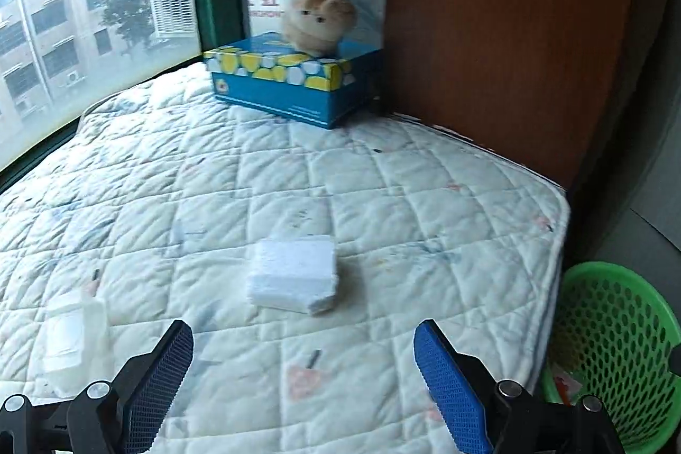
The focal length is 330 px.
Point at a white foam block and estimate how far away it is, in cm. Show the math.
Pixel: (293, 275)
Edges: (247, 277), (337, 274)
Size in pixels = sqrt((337 - 247)**2 + (277 - 274)**2) = 90 px
Physical size ~ 6.4 cm
Distance = focal length * physical size / size in pixels = 330 * 6.4 / 90 = 23.5 cm
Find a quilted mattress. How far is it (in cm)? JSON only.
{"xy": [355, 433], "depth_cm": 17.4}
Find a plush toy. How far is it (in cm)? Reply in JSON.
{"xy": [320, 18], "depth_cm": 30.5}
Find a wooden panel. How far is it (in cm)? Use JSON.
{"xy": [513, 36], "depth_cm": 25.6}
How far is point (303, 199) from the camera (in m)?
0.316
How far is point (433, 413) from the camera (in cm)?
17.6
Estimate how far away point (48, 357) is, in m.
0.183
